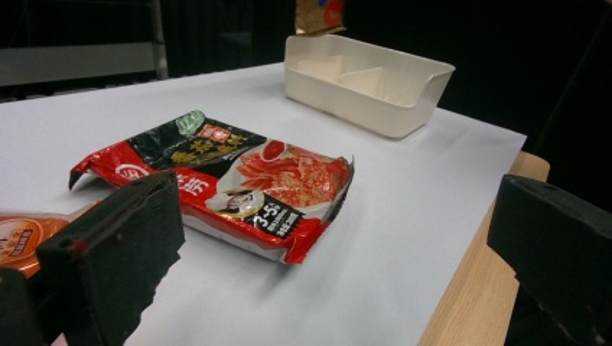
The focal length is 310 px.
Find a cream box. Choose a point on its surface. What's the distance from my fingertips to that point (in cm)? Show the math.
Where the fingertips would meet: pixel (332, 194), depth ≈ 11.4 cm
Cream box: pixel (404, 116), depth ≈ 40.5 cm
Ahead = object depth - fingertip depth = 40.5 - 11.4 = 29.1 cm
Right of the fingertips ≈ 11.8 cm
Down from the fingertips ≈ -8.2 cm
Total distance = √(ahead² + right² + down²) = √(29.1² + 11.8² + (-8.2)²) = 32.5 cm
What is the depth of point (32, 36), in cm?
150.4
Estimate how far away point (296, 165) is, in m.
0.268
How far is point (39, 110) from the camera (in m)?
0.371
